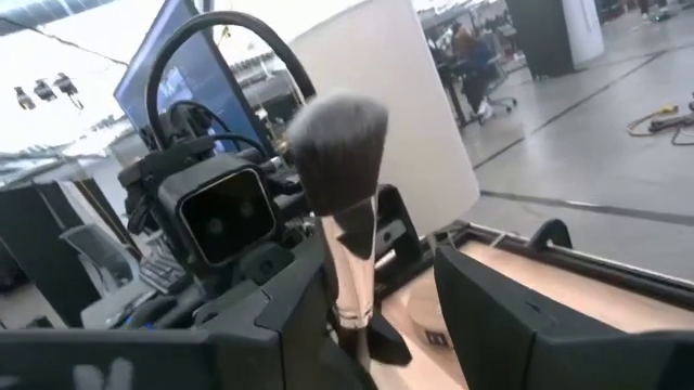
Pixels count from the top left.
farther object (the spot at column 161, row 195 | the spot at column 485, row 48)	the spot at column 485, row 48
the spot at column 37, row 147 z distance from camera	383.4 centimetres
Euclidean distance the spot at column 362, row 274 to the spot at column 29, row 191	433.2 centimetres
